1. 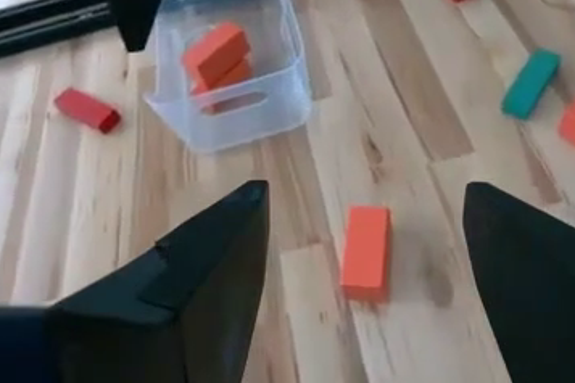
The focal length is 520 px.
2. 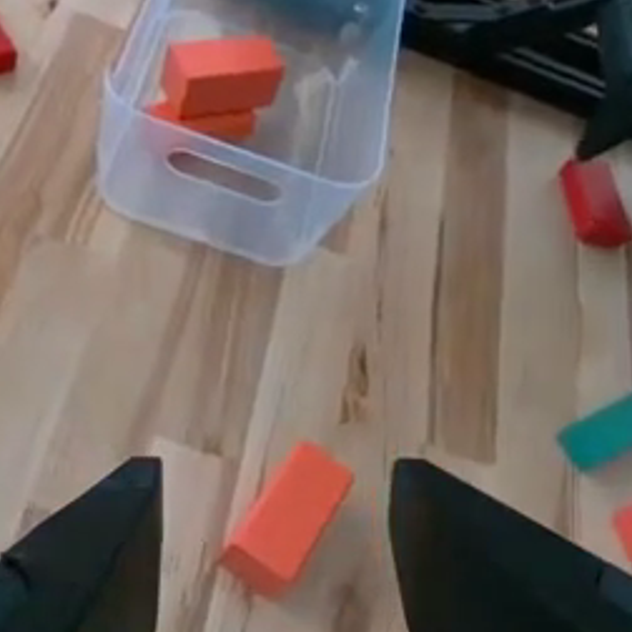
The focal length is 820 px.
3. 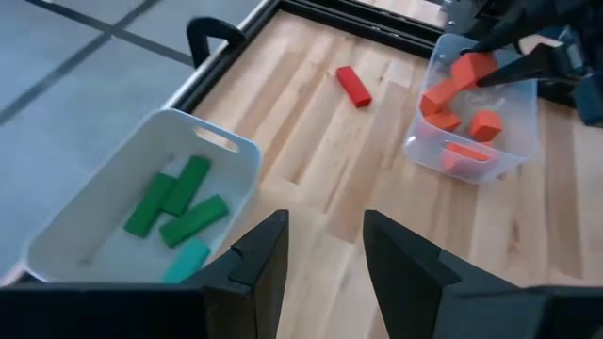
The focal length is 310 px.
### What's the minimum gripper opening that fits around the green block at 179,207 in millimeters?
Around 27 mm.

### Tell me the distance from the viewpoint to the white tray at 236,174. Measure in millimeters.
Around 379 mm.

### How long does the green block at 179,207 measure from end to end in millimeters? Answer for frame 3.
Around 80 mm.

